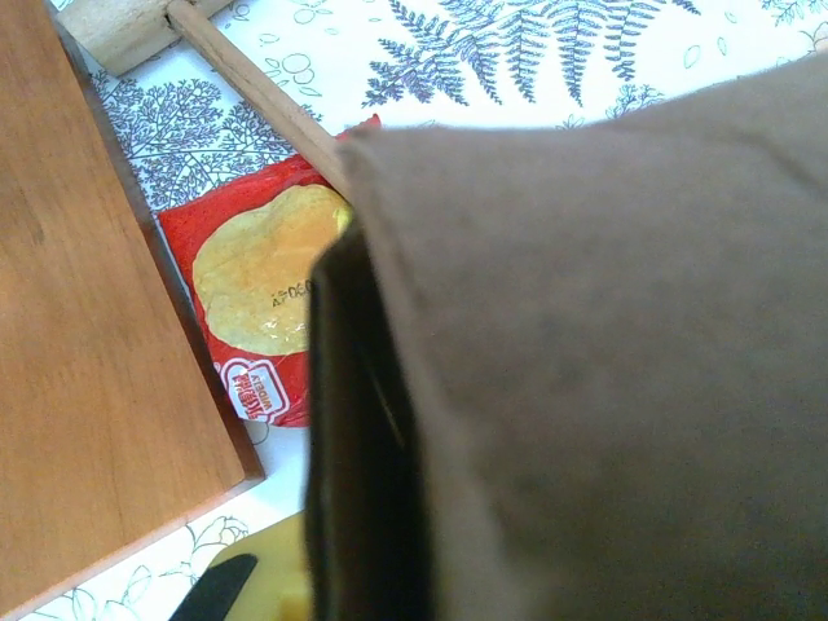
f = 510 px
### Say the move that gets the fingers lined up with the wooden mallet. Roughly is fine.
left by 110 mm; up by 84 mm

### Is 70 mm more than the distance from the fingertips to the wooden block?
no

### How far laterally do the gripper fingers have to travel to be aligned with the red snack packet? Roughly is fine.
left by 44 mm

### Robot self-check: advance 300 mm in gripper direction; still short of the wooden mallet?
no

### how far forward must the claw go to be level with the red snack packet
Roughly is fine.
approximately 46 mm

